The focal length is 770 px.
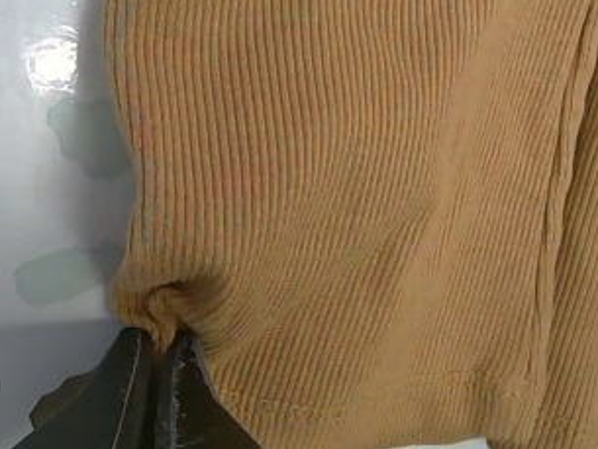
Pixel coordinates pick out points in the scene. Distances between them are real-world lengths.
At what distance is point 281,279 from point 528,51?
70mm

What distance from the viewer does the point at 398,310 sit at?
0.16m

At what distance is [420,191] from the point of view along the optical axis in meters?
0.15

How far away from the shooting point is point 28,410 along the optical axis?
14.3 cm

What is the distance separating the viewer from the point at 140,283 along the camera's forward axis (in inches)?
5.19

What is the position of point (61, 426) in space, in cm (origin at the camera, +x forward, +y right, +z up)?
(9.2, -3.0, -2.5)

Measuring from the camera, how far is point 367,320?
0.15 m

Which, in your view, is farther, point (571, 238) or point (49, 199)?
point (571, 238)

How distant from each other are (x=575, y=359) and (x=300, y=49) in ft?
0.34

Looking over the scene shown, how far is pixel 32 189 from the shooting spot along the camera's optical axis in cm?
12.6

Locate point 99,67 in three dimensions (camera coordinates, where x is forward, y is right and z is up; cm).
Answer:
(12.3, -3.3, 2.6)

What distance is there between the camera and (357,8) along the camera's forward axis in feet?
0.44

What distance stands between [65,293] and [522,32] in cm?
10.3

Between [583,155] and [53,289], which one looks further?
[583,155]

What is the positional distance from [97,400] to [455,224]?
0.09 m

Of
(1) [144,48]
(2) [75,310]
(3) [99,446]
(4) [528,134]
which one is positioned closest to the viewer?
(3) [99,446]

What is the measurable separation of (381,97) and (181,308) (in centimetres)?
5.2

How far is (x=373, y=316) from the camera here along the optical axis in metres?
0.15

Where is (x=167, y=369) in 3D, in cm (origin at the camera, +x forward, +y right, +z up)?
(11.7, -2.0, -2.2)

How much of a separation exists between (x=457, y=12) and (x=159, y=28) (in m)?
0.06

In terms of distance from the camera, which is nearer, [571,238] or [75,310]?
[75,310]

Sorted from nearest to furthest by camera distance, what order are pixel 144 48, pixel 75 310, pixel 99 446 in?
pixel 99 446 < pixel 144 48 < pixel 75 310

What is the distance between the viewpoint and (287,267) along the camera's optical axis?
13.8 centimetres
